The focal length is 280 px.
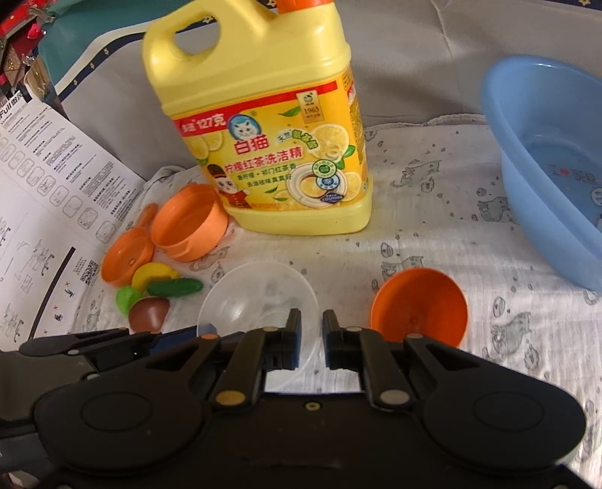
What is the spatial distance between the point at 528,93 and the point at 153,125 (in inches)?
21.29

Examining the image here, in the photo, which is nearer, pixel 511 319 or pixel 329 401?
pixel 329 401

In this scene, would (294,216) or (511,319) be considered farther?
(294,216)

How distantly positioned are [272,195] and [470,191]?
0.635ft

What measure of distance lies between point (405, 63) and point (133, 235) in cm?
41.3

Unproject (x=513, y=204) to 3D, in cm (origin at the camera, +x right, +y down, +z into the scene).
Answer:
(18.3, -4.0, 20.3)

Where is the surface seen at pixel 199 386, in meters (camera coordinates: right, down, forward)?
(-0.030, 0.036, 0.063)

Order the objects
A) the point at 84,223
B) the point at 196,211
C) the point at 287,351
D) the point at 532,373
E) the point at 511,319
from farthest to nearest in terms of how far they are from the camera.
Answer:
the point at 84,223
the point at 196,211
the point at 511,319
the point at 532,373
the point at 287,351

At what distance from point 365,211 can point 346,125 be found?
3.53 inches

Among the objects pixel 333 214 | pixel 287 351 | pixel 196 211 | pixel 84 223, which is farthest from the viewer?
pixel 84 223

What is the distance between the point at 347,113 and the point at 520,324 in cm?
20.1

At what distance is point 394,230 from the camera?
243mm

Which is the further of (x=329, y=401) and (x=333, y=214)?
(x=333, y=214)

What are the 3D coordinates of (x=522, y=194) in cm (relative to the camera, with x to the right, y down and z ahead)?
(16.5, -4.2, 17.1)

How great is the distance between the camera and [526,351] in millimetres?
154

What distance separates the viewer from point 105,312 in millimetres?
292

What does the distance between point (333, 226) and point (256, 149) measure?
0.098 metres

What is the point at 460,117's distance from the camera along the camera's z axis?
25.7 cm

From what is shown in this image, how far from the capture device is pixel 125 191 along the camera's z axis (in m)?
0.475

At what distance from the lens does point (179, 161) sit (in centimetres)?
44.0

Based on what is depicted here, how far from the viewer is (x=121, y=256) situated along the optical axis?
334 mm

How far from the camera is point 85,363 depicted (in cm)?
10.0

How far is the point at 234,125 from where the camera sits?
0.176 m
